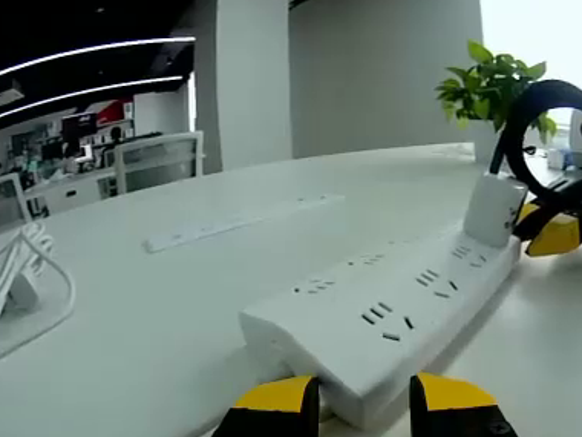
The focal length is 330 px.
**Question:** Between the surface at x=572, y=342 and the surface at x=385, y=161, how much farther out is the latter? Give it in centimeters. Return JSON.
**Answer:** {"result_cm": 70.9}

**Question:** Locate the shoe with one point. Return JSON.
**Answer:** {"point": null}

**Question:** How far off is the potted plant from whoever took this picture? Give it in centimeters. Return JSON.
**Answer:** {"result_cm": 69.9}

**Question:** camera to the surface at x=415, y=209 distance pls
Give it in centimeters. Return JSON.
**Answer:** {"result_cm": 36.5}

**Question:** Which sits closer to the camera, the surface at x=542, y=347 or the white charger near x=493, y=210, in this frame? Return JSON.
**Answer:** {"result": "surface at x=542, y=347"}

**Question:** Locate a white power strip with one point. Return JSON.
**Answer:** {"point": [382, 302]}

